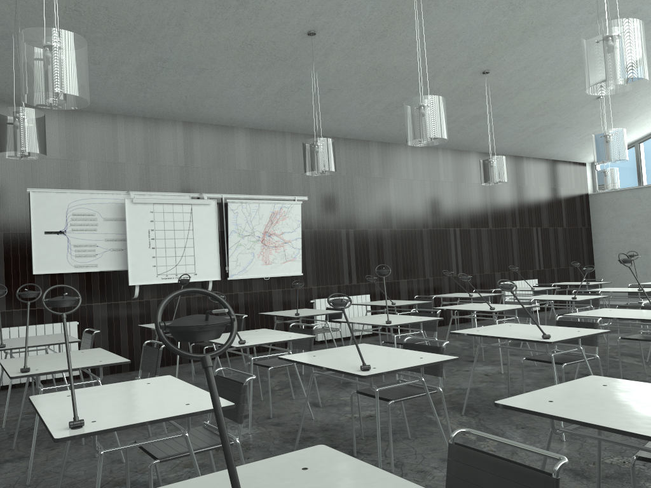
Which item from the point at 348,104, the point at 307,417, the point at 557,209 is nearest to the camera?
the point at 307,417

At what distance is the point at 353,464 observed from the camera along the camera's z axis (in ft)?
5.33

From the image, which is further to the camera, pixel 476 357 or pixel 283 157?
pixel 283 157

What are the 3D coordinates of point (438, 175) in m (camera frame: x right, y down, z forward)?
(2.06, -1.26, 10.28)

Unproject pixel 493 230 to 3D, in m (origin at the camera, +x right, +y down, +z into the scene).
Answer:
(3.28, -0.27, 11.01)

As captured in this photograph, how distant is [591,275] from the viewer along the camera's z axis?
503 inches

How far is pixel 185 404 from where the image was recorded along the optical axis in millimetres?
2439

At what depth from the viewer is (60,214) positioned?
21.8ft

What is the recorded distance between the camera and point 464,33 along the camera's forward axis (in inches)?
280

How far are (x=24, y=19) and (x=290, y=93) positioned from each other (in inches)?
128

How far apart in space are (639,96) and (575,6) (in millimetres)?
3918

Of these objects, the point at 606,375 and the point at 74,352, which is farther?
the point at 606,375

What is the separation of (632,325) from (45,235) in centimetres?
859

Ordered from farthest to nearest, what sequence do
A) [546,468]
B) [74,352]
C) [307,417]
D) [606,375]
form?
1. [606,375]
2. [307,417]
3. [74,352]
4. [546,468]

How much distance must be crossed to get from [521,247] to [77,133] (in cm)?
849

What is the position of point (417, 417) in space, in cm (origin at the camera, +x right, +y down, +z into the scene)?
(72, 135, 439)

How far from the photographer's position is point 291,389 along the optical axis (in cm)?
517

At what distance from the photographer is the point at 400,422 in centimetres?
428

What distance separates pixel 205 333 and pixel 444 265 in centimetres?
950

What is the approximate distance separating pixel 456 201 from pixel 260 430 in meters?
7.20

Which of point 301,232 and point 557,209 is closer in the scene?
point 301,232

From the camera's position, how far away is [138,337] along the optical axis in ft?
23.3

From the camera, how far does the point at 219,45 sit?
6.33 meters
